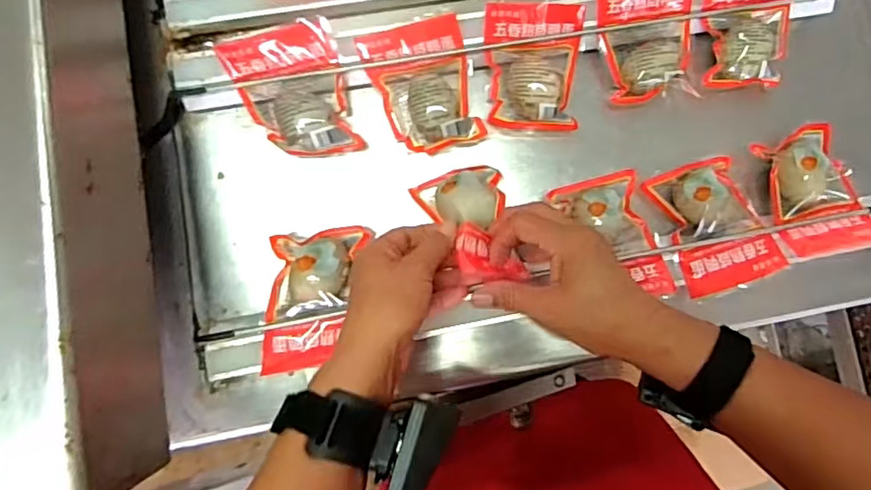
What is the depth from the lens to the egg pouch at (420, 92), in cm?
50.4
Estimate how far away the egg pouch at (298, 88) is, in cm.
48.8
